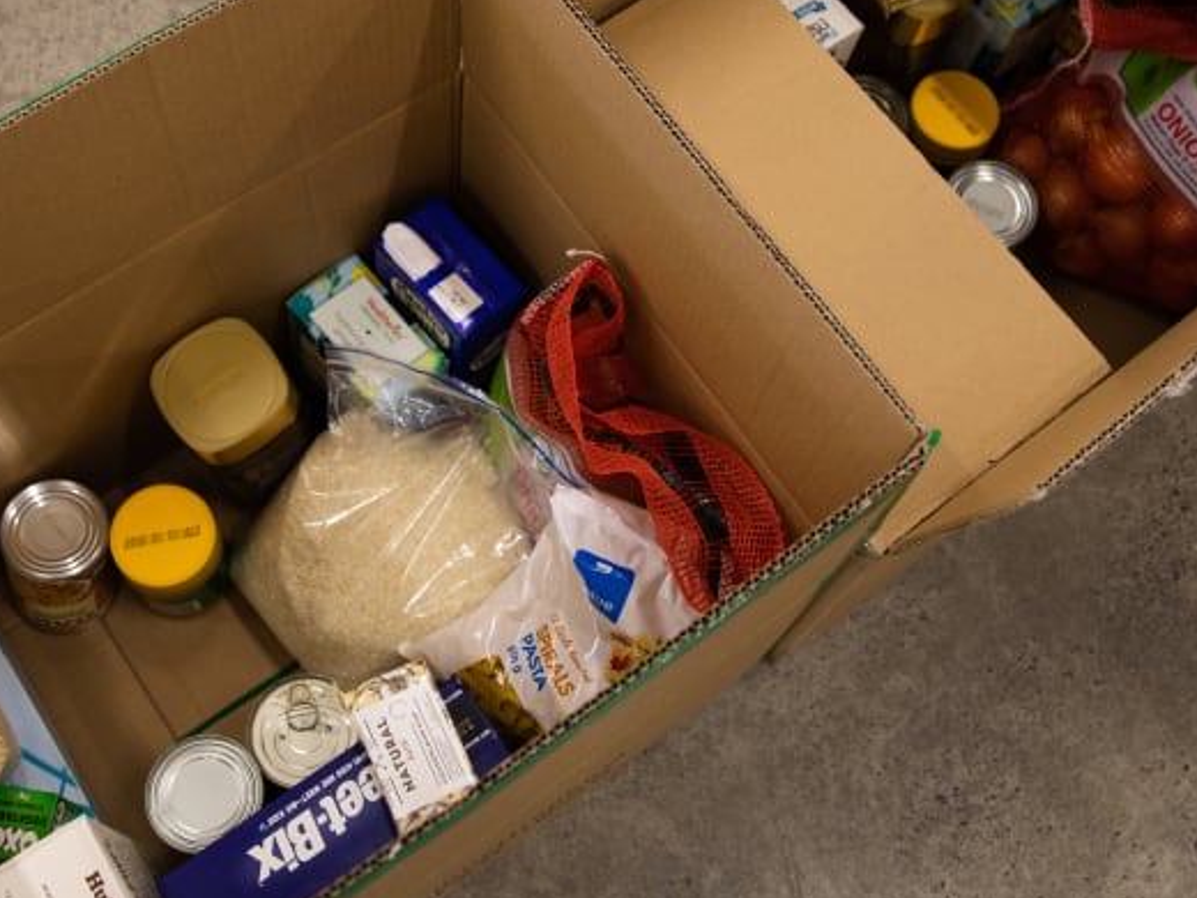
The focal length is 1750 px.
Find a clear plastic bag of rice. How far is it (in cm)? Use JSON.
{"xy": [392, 516], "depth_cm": 116.8}
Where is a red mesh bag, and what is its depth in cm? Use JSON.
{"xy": [638, 438], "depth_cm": 113.2}
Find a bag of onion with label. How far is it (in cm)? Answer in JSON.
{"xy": [1168, 141], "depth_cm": 134.1}
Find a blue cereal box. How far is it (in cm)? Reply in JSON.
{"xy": [300, 843], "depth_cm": 105.6}
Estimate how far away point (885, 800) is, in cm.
143.3
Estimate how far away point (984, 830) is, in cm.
143.1
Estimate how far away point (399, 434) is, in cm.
119.8
